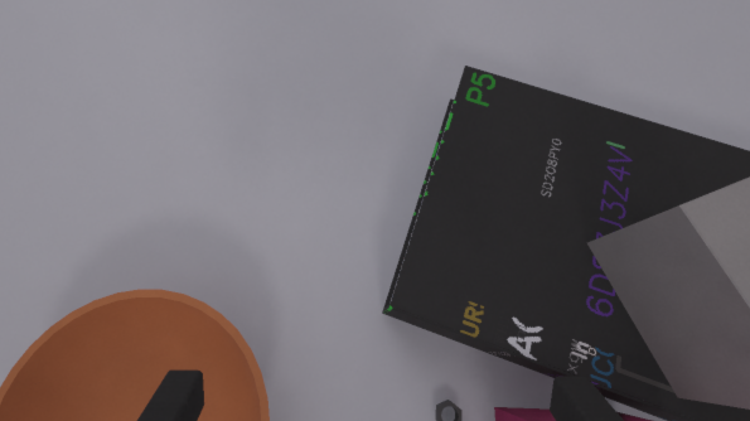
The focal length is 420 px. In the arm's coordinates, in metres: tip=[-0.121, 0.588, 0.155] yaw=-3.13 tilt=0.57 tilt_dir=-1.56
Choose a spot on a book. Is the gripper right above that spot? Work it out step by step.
Book: at (536, 232)
Where the gripper would land: (362, 371)
Gap right in the image ≈ 0.070 m
Gap up in the image ≈ 0.054 m
Image right, in the arm's axes = (cos(yaw), sin(yaw)) = (cos(-3.13), sin(-3.13)) = (-1.000, -0.012)
Image up, in the arm's axes = (-sin(yaw), cos(yaw)) = (0.012, -1.000)
Move = gap right × image right + gap up × image up = 0.070 × (-1.000, -0.012) + 0.054 × (0.012, -1.000) = (-0.069, -0.055) m
Target = tip + move = (-0.121, 0.588) + (-0.069, -0.055) = (-0.190, 0.533) m
Distance to move = √((-0.069)² + (-0.055)²) = 0.088 m
Lined up (within 0.02 m)? 0.088 ≥ 0.02, so no
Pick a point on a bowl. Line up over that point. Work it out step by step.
Bowl: at (111, 385)
Where the gripper would land: (362, 371)
Gap right in the image ≈ -0.104 m
Gap up in the image ≈ -0.007 m
Image right, in the arm's axes = (cos(yaw), sin(yaw)) = (cos(-3.13), sin(-3.13)) = (-1.000, -0.012)
Image up, in the arm's axes = (-sin(yaw), cos(yaw)) = (0.012, -1.000)
Move = gap right × image right + gap up × image up = -0.104 × (-1.000, -0.012) + (-0.007) × (0.012, -1.000) = (0.104, 0.008) m
Target = tip + move = (-0.121, 0.588) + (0.104, 0.008) = (-0.017, 0.596) m
Distance to move = √(0.104² + 0.008²) = 0.104 m
Already lined up (within 0.02 m)? 0.104 ≥ 0.02, so no
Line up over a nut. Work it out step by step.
Nut: at (456, 419)
Where the gripper would land: (362, 371)
Gap right in the image ≈ 0.039 m
Gap up in the image ≈ -0.017 m
Image right, in the arm's axes = (cos(yaw), sin(yaw)) = (cos(-3.13), sin(-3.13)) = (-1.000, -0.012)
Image up, in the arm's axes = (-sin(yaw), cos(yaw)) = (0.012, -1.000)
Move = gap right × image right + gap up × image up = 0.039 × (-1.000, -0.012) + (-0.017) × (0.012, -1.000) = (-0.039, 0.017) m
Target = tip + move = (-0.121, 0.588) + (-0.039, 0.017) = (-0.160, 0.605) m
Distance to move = √((-0.039)² + 0.017²) = 0.043 m
Already lined up (within 0.02 m)? 0.043 ≥ 0.02, so no
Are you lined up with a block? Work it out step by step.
Block: at (690, 291)
Where the gripper would land: (362, 371)
Gap right in the image ≈ 0.098 m
Gap up in the image ≈ 0.028 m
Image right, in the arm's axes = (cos(yaw), sin(yaw)) = (cos(-3.13), sin(-3.13)) = (-1.000, -0.012)
Image up, in the arm's axes = (-sin(yaw), cos(yaw)) = (0.012, -1.000)
Move = gap right × image right + gap up × image up = 0.098 × (-1.000, -0.012) + 0.028 × (0.012, -1.000) = (-0.098, -0.029) m
Target = tip + move = (-0.121, 0.588) + (-0.098, -0.029) = (-0.219, 0.559) m
Distance to move = √((-0.098)² + (-0.029)²) = 0.102 m
Lined up (within 0.02 m)? 0.102 ≥ 0.02, so no
